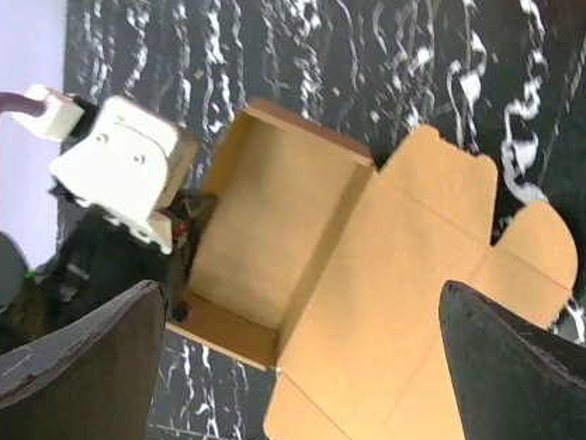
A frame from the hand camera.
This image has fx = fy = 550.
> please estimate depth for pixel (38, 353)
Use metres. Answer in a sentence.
The depth of pixel (38, 353) is 0.096 metres.
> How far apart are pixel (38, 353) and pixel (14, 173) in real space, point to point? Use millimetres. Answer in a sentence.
Pixel (14, 173) lies at a distance from pixel (38, 353) of about 830 millimetres.
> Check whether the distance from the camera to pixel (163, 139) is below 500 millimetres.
yes
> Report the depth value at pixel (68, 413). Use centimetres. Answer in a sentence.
From the lens, pixel (68, 413) is about 8.9 centimetres away.
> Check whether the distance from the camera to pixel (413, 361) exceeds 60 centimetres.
no
